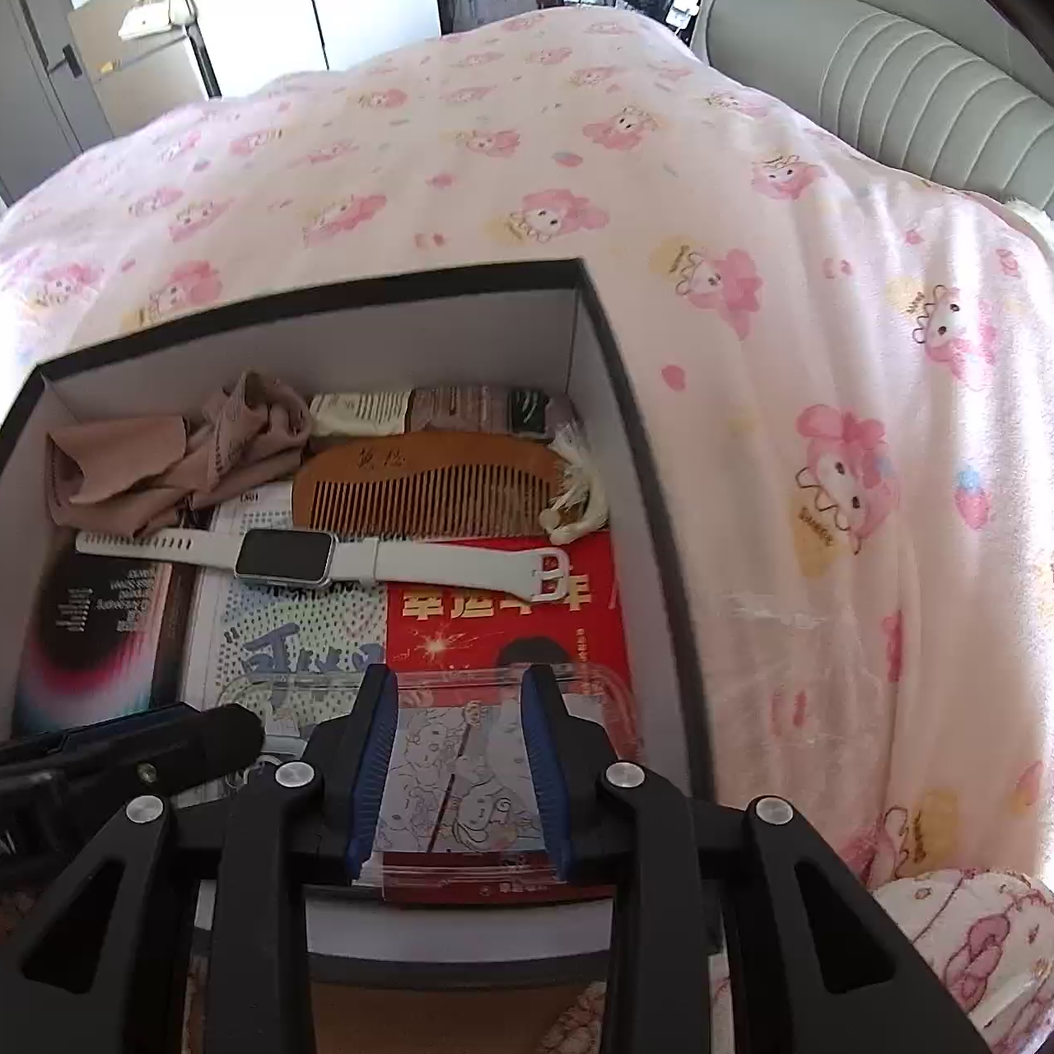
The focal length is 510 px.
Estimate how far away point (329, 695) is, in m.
0.181
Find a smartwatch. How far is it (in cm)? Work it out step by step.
Location: (269, 557)
Endpoints: (320, 588), (324, 532)
Apparent span = sqrt((324 - 320)^2 + (588 - 532)^2) = 56 px
True span ≈ 2.3 cm
Depth = focal length * true span / apparent span = 510 * 2.3 / 56 = 20.9 cm
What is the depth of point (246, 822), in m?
0.064
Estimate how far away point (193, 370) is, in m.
0.221
